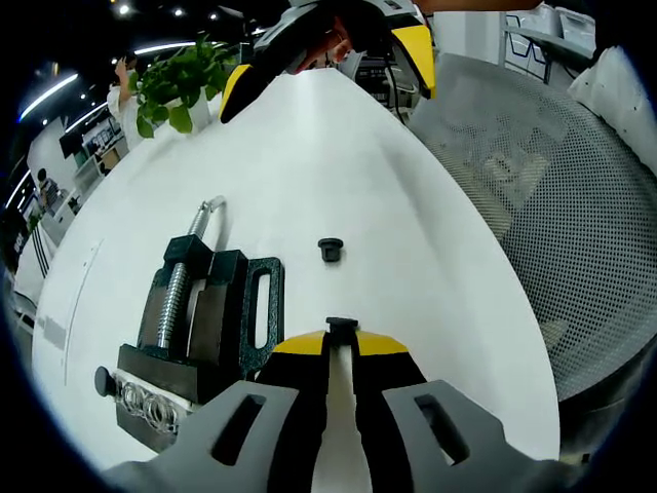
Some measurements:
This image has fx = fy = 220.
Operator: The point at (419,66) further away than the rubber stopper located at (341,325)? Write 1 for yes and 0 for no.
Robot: 0
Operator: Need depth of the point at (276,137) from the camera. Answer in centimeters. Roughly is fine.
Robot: 34 centimeters
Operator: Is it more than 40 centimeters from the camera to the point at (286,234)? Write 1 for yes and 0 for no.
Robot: 0
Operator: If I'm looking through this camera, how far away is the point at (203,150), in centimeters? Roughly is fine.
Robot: 36 centimeters
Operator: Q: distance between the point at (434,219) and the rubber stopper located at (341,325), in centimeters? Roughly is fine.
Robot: 12 centimeters
